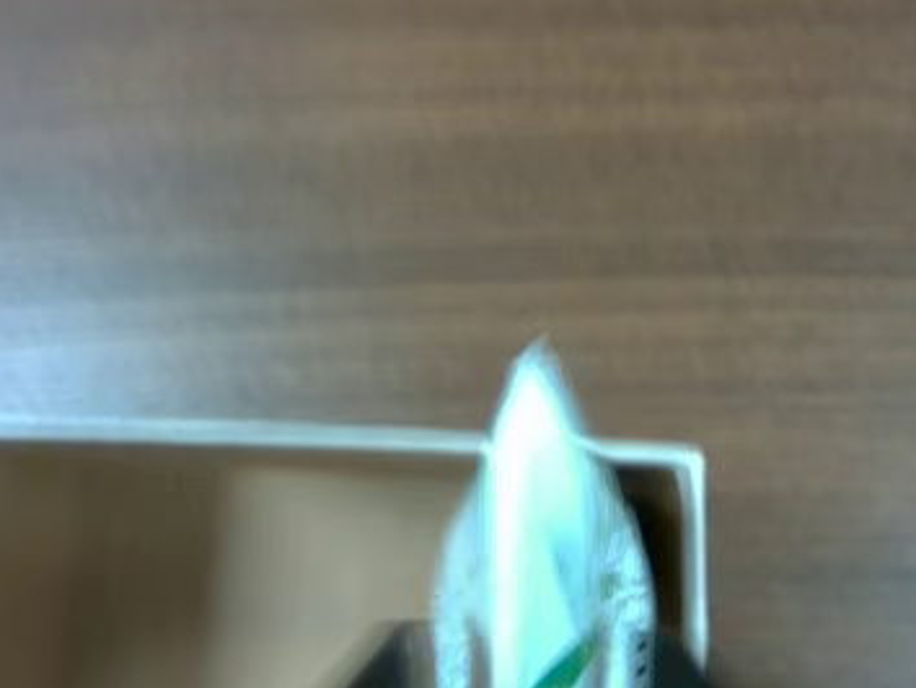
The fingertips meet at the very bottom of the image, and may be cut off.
Which direction and how far sideways to align the fingertips with the box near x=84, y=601 in cm?
15 left

would 6 cm of forward travel leave the gripper short of the box
(yes/no)
Yes.

